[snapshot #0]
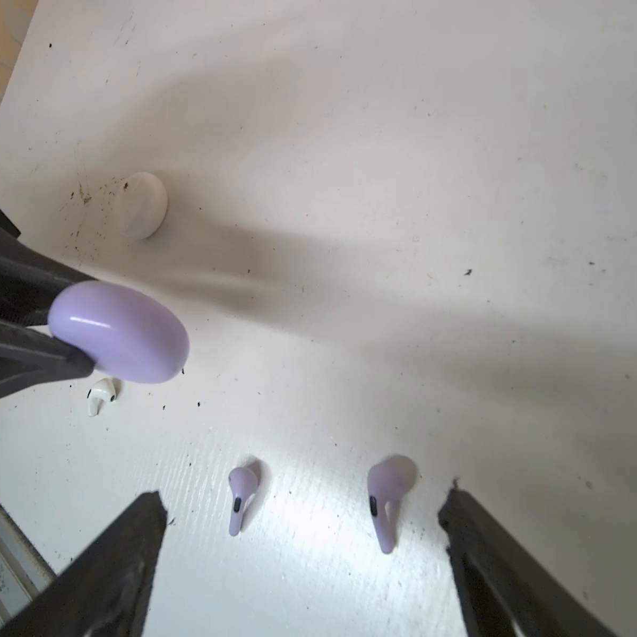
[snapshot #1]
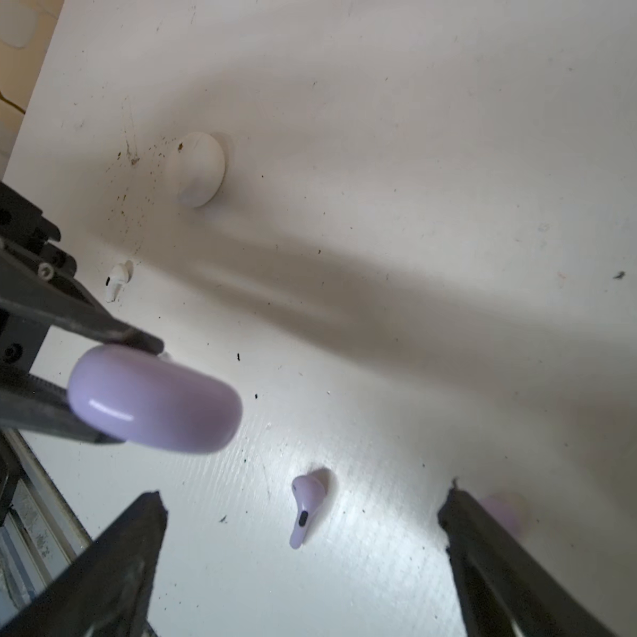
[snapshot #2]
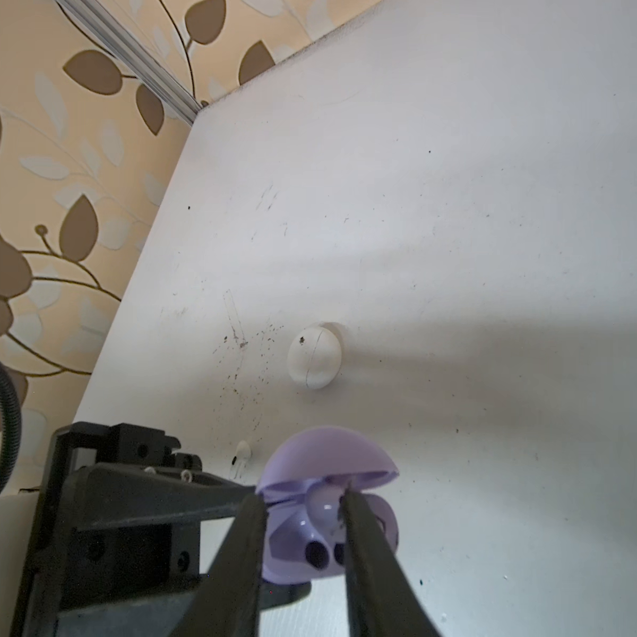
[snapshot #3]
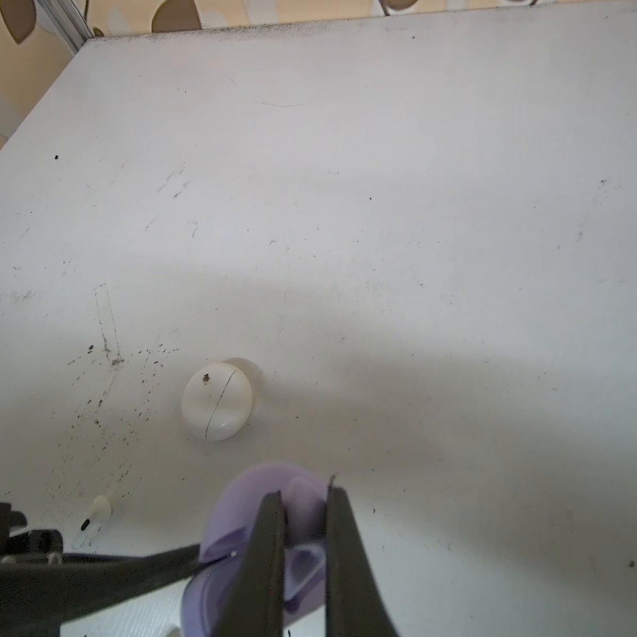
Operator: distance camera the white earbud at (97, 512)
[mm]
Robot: 236 mm
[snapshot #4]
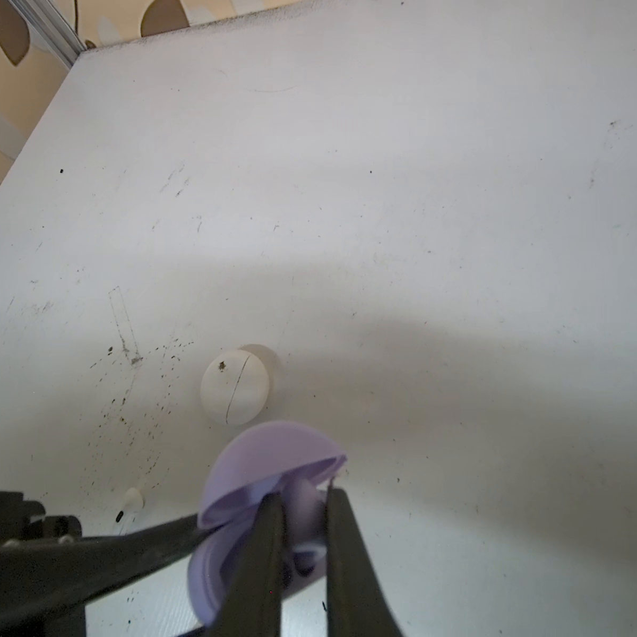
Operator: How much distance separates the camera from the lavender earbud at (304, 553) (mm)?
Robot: 97 mm
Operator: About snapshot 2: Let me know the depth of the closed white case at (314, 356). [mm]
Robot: 287 mm
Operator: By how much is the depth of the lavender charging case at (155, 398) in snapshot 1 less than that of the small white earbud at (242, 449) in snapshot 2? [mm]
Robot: 225 mm
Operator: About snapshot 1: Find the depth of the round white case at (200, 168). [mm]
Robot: 238 mm
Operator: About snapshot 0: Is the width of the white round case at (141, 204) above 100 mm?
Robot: no
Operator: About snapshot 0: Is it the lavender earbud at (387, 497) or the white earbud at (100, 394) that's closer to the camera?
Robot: the lavender earbud
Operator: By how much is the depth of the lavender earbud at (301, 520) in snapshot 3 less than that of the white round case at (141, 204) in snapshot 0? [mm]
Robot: 171 mm
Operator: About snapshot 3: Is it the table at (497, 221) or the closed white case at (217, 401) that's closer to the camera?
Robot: the closed white case
